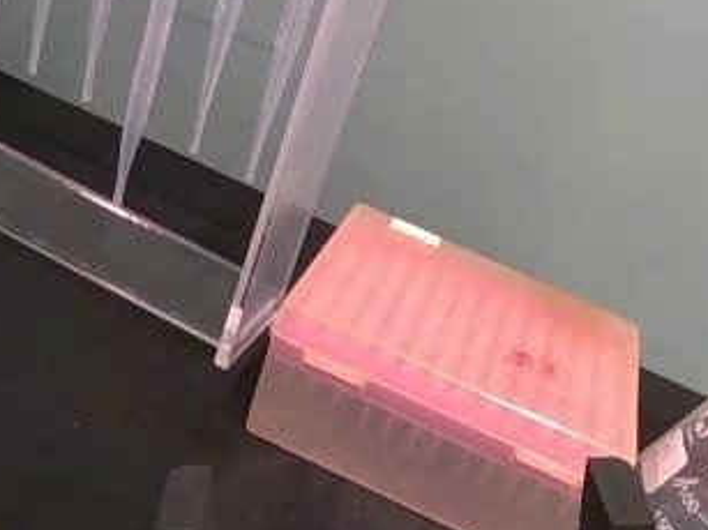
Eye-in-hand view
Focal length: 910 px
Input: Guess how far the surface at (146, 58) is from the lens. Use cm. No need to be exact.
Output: 31 centimeters.
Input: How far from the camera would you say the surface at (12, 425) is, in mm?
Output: 277 millimeters.
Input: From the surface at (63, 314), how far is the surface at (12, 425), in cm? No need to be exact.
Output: 6 centimeters.
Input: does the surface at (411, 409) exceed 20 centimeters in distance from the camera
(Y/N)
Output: Y.
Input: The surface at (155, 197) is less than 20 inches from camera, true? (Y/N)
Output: Y.
